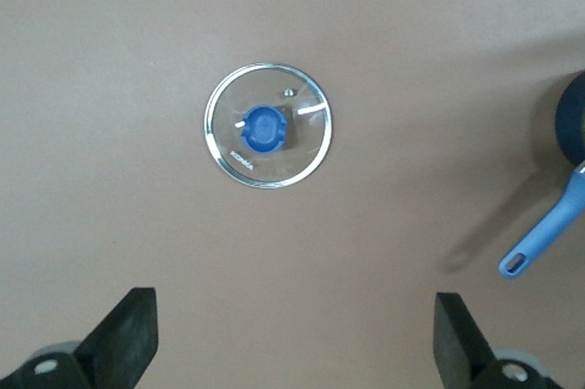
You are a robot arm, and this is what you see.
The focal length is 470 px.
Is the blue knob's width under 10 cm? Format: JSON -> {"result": true}
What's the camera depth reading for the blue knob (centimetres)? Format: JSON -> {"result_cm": 59.6}
